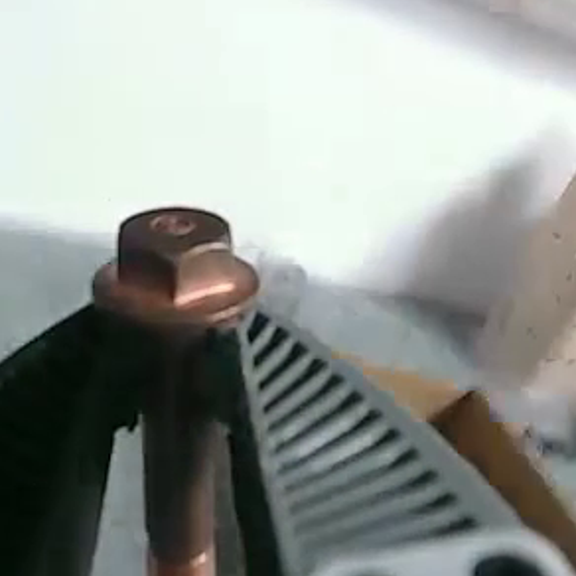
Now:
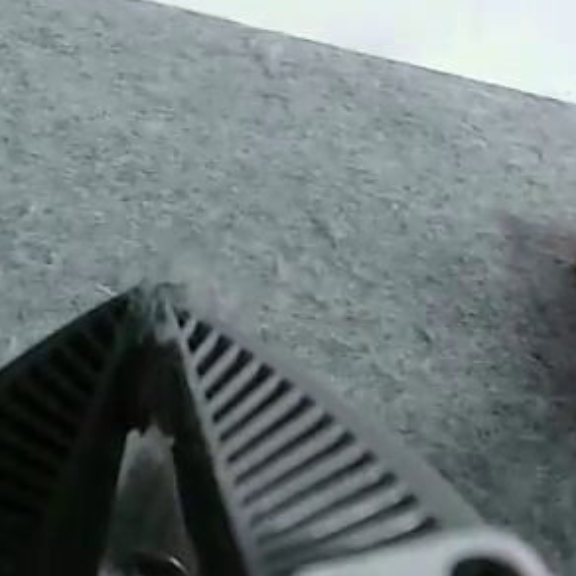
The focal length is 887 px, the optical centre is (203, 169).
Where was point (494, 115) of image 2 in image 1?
hidden
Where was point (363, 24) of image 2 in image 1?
[26, 202]
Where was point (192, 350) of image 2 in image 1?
on the gripper
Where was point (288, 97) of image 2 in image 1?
out of view
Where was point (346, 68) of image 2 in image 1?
[10, 243]
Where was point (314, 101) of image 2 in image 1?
out of view
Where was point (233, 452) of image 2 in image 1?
on the gripper
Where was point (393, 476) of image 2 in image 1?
on the gripper
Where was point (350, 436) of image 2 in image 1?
on the gripper
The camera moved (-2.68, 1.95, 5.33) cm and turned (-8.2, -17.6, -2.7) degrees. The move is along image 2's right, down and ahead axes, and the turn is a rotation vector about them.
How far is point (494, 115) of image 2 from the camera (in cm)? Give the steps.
In image 1: hidden, so can't triangulate
Depth: about 47.9 cm
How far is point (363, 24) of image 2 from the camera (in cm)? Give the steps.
In image 1: (26, 202)
Lens distortion: small
Corrected for the turn = (26, 202) rotated by (8.2, 17.6, 2.7) degrees = (303, 72)
Shift in x = 303 - 363 = -60 px
Pixels from centre = 303 - 203 = 100 px
Depth = (focal length * move right - pixels from centre * move ahead) / shift = (887 * (-2.68) - 100 * 5.33) / (-60) = (-2377.16 - 533) / (-60) = -2910.16 / (-60) = 48.5 cm
